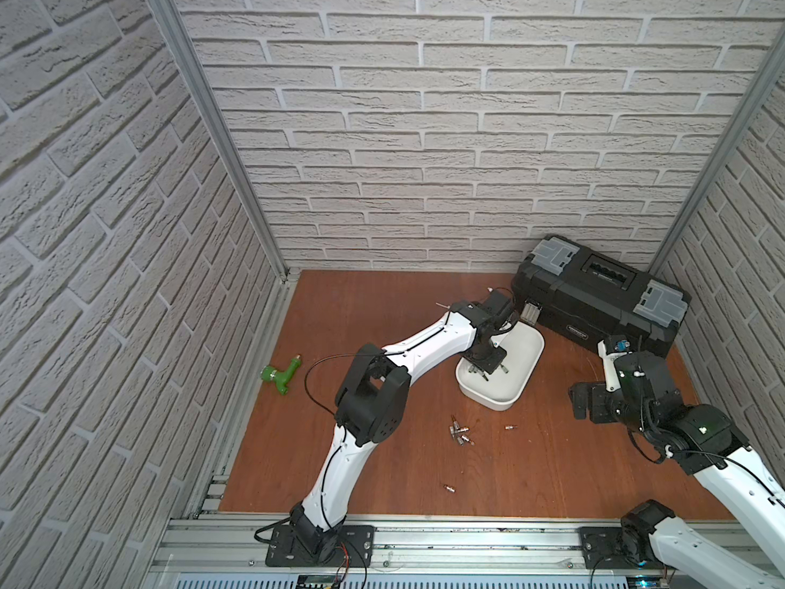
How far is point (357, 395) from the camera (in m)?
0.574
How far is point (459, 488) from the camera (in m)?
0.828
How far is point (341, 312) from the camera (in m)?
1.132
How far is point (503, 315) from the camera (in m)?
0.788
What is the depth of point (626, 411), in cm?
60.0
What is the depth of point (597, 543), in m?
0.754
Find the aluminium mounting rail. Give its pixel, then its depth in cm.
(401, 546), 76.6 cm
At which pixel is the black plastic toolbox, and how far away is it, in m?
(646, 314), 0.901 m
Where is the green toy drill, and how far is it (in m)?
(281, 378), 0.973 m
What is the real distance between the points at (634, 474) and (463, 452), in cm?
37.6
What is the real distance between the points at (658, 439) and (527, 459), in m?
0.402
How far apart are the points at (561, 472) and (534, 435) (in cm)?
9.6
